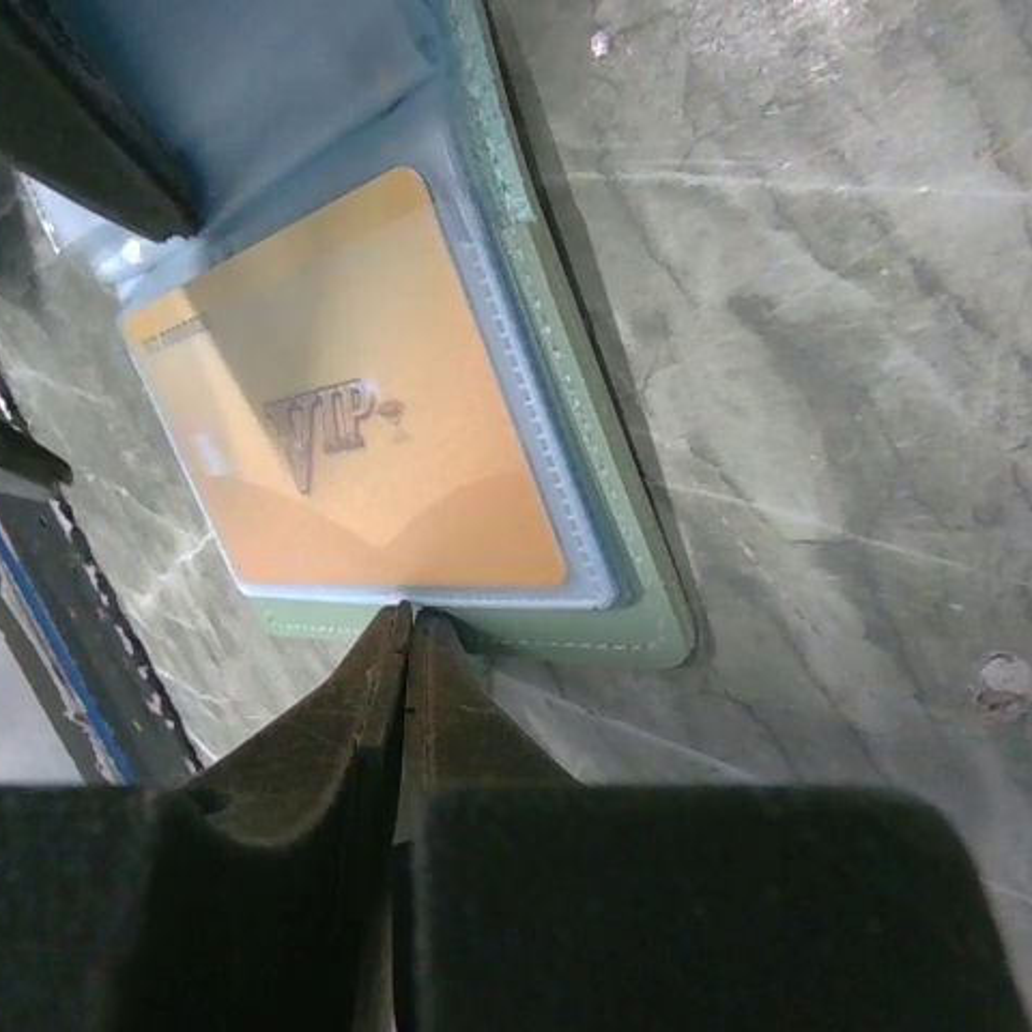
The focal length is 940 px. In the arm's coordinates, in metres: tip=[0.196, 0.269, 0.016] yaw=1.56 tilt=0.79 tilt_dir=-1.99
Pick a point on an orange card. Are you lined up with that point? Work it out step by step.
Orange card: pixel (308, 353)
Where the gripper would land, going straight down: (443, 607)
Error right in the picture ≈ -0.019 m
Error up in the picture ≈ 0.042 m
Picture right, in the arm's axes = (cos(yaw), sin(yaw)) = (cos(1.56), sin(1.56)) = (0.011, 1.000)
Picture up, in the arm's axes = (-sin(yaw), cos(yaw)) = (-1.000, 0.011)
Move = error right · picture right + error up · picture up = -0.019 · (0.011, 1.000) + 0.042 · (-1.000, 0.011) = (-0.042, -0.019) m
Target = tip + move = (0.196, 0.269) + (-0.042, -0.019) = (0.154, 0.250) m
Distance to move = √((-0.042)² + (-0.019)²) = 0.046 m
Lined up (within 0.02 m)? 0.046 ≥ 0.02, so no
